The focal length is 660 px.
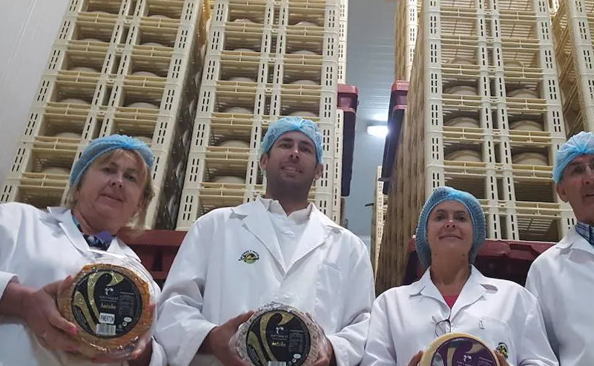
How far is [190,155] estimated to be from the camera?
4.36 metres

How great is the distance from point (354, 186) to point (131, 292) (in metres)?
13.0

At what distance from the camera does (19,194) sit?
414cm

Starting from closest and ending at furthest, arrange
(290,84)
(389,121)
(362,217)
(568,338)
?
1. (568,338)
2. (290,84)
3. (389,121)
4. (362,217)

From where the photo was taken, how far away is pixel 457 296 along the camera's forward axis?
10.7 feet

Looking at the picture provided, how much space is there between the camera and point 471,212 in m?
3.51

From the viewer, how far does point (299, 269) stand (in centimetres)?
319

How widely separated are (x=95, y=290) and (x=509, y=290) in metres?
1.95

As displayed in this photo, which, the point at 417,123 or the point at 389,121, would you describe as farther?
the point at 389,121

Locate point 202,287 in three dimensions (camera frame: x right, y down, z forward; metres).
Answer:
(-0.46, 0.50, 3.21)

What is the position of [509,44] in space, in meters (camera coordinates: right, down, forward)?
(1.60, -1.04, 4.89)

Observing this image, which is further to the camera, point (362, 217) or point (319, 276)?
point (362, 217)

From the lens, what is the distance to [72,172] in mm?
3496

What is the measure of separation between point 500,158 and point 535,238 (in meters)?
0.63

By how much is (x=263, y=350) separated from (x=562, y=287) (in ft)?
5.13

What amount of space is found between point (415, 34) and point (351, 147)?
174 centimetres

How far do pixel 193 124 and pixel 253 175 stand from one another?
115 cm

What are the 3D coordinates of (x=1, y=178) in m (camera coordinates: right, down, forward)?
(-2.35, -0.03, 5.33)

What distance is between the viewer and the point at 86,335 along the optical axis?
257 centimetres

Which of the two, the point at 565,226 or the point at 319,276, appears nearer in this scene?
the point at 319,276

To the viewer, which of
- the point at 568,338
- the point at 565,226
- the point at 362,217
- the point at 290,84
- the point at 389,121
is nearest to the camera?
the point at 568,338

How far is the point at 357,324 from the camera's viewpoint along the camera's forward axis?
3090 millimetres

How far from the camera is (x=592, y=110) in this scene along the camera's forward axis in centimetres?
449
